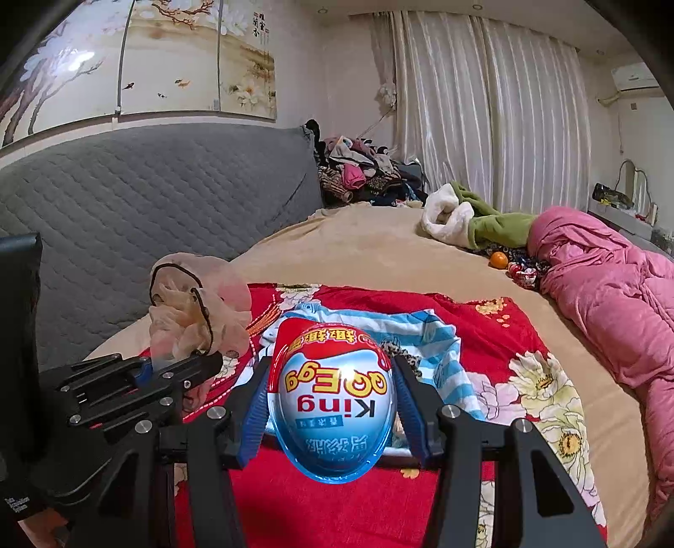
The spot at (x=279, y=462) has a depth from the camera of 10.7 inches.
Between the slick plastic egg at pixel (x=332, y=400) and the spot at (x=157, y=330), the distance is 5.3 inches.
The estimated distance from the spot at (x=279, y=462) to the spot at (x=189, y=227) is 31.7 inches.
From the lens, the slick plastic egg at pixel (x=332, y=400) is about 3.1 inches away.
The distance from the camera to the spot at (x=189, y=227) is 30.8 inches.
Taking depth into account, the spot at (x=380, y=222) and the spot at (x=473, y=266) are 23.5 inches apart.
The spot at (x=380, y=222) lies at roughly 48.8 inches from the camera.
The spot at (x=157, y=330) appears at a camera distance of 5.6 inches.
